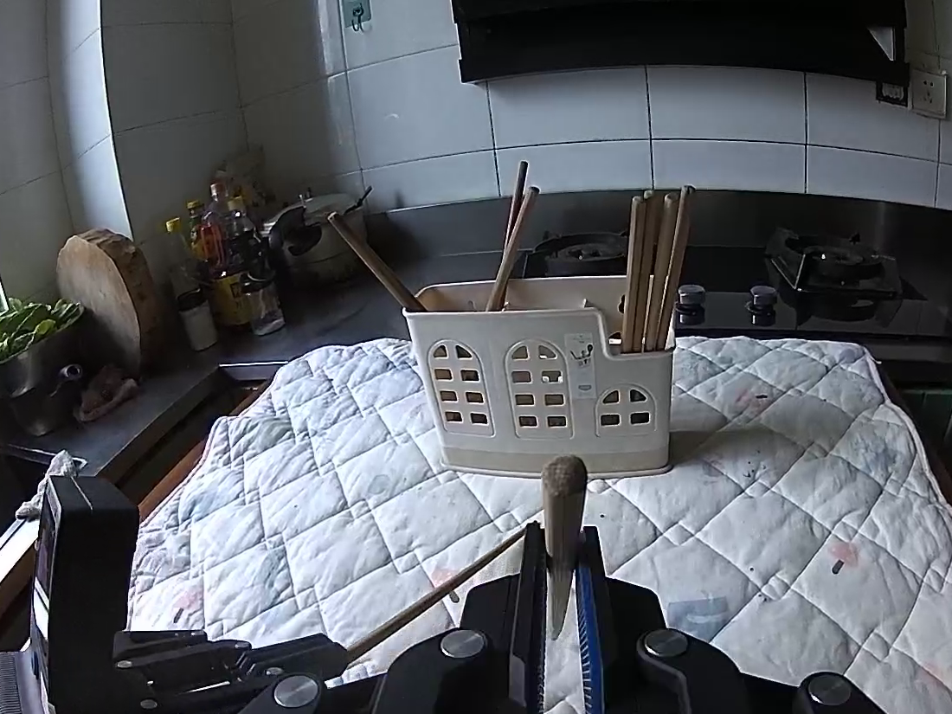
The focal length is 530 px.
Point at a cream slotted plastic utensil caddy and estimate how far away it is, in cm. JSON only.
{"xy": [528, 384], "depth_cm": 38.7}
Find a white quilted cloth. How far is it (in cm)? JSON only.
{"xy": [802, 540], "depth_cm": 33.5}
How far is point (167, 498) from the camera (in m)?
0.453
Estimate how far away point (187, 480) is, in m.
0.471
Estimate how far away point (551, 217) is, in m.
1.085
